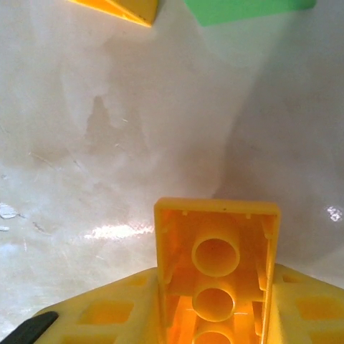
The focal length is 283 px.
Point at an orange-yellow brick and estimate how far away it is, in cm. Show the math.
Pixel: (216, 252)
Endpoints: (158, 271), (273, 271)
Span in pixels = 273 - 158 = 115 px
Physical span ≈ 3.1 cm
Depth = focal length * physical span / span in pixels = 283 * 3.1 / 115 = 7.6 cm
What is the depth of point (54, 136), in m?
0.10
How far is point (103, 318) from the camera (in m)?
0.07
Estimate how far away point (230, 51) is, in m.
0.08
